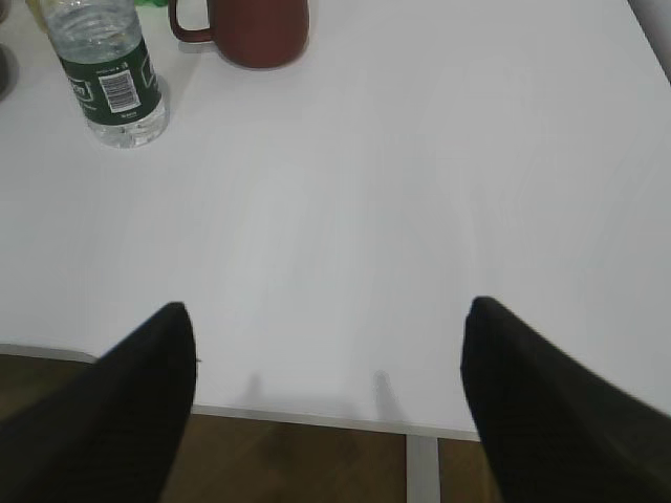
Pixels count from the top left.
1. How far back from the lens is pixel (208,355)? (Unit: inches)
10
2. Going by depth from the camera, is pixel (12,72) the nearer one relative to pixel (446,390)? (Y/N)
N.
3. What's the camera depth reading for pixel (33,265)? (Unit: inches)
11
